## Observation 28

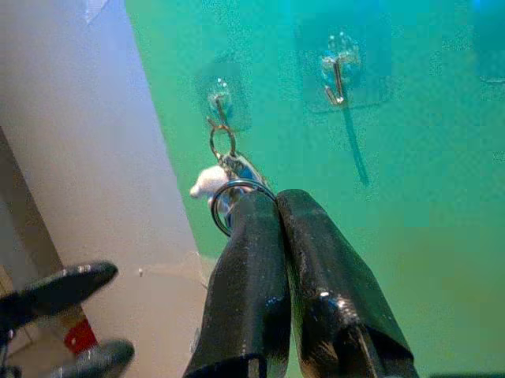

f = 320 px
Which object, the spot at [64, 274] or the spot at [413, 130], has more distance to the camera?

the spot at [64, 274]

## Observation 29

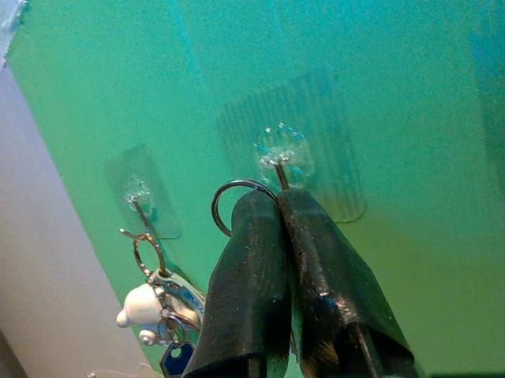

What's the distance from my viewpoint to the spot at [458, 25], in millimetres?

80mm

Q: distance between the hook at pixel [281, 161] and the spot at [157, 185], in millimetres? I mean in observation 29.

81mm

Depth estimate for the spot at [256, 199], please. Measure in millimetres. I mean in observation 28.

88mm

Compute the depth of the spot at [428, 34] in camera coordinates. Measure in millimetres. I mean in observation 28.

140mm

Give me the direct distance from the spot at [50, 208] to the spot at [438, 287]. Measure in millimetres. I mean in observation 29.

298mm

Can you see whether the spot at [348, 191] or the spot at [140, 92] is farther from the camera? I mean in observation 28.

the spot at [140, 92]

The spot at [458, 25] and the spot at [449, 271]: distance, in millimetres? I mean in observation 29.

73mm

